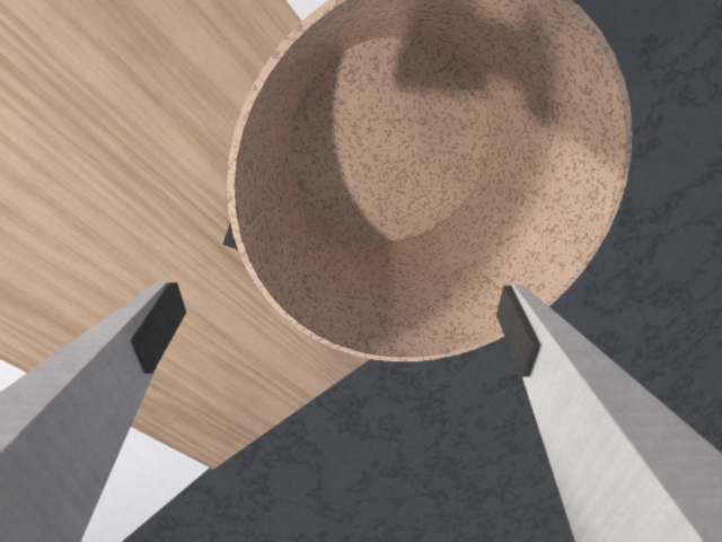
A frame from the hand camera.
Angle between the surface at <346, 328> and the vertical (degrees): 7 degrees
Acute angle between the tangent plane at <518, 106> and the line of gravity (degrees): 12 degrees
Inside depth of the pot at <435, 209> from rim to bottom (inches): 5 inches
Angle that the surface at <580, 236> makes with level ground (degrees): 84 degrees
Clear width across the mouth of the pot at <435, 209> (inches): 7 inches
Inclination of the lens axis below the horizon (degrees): 59 degrees
